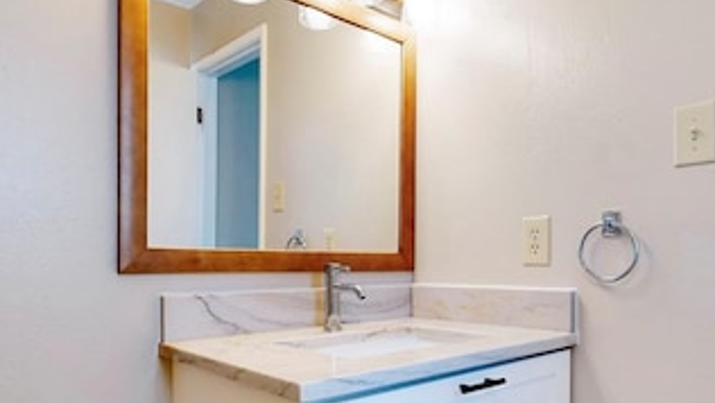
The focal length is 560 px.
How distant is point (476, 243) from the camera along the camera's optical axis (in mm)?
1484

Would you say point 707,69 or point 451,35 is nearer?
point 707,69

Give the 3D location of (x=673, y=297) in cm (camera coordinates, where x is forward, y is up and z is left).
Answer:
(110, -20, -66)

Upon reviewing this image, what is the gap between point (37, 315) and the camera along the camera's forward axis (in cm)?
103

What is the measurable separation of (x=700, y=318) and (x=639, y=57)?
563mm

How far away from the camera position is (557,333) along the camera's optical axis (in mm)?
1216

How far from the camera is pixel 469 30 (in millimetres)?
1561

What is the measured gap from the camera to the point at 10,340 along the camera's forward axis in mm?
999

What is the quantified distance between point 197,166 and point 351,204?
1.45 feet

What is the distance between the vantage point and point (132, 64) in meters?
1.18

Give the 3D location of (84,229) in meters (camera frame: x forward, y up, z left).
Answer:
(1.09, -0.06, 0.50)

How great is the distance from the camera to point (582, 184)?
1270 mm

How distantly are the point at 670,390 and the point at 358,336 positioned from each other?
2.27ft

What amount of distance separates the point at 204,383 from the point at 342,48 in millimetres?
954

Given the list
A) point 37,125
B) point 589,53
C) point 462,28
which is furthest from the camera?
point 462,28

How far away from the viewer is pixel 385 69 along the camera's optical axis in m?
1.65

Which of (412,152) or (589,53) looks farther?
(412,152)

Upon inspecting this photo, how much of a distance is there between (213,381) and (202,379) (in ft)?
0.16

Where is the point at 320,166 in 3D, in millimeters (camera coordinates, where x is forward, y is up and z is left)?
(1536, 86, 91)

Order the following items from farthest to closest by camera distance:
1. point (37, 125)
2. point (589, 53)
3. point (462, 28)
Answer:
point (462, 28) → point (589, 53) → point (37, 125)

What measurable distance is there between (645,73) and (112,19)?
109cm

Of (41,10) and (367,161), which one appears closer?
(41,10)

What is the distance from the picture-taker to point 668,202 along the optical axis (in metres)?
1.13
